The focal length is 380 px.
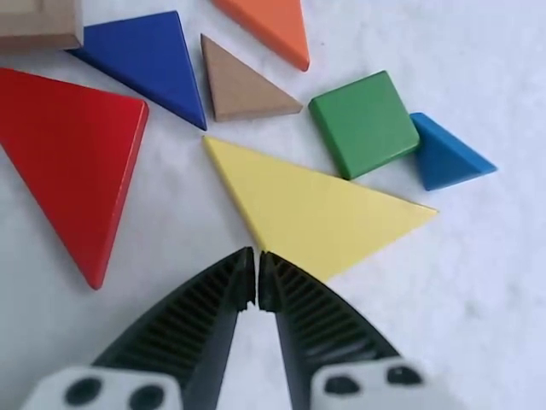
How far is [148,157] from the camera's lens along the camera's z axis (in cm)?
14.4

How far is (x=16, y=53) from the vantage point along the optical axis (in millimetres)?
137

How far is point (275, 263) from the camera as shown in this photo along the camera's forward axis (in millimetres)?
122

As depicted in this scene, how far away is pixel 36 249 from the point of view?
134mm

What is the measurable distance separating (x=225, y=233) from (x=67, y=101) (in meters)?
0.073

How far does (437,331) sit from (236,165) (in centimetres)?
10.8

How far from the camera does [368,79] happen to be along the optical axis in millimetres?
159

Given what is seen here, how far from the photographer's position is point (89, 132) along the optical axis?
0.137 meters

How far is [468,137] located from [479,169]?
3.1 centimetres

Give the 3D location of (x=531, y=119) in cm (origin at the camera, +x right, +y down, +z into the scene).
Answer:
(11.1, -3.8, 17.1)

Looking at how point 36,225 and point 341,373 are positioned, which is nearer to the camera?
point 341,373

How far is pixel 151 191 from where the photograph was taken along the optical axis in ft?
0.468

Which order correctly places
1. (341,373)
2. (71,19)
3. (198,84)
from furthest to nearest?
(198,84), (71,19), (341,373)

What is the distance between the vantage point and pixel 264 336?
0.144 meters

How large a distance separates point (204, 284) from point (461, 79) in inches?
5.51

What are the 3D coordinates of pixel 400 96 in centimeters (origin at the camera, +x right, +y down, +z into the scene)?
(5.1, -4.6, 16.4)

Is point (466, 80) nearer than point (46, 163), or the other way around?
point (46, 163)

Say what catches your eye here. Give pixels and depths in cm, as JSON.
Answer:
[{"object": "table", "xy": [486, 299], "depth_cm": 16.6}, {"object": "yellow triangle", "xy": [316, 209], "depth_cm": 15.2}, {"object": "red triangle", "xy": [72, 163], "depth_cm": 13.5}]
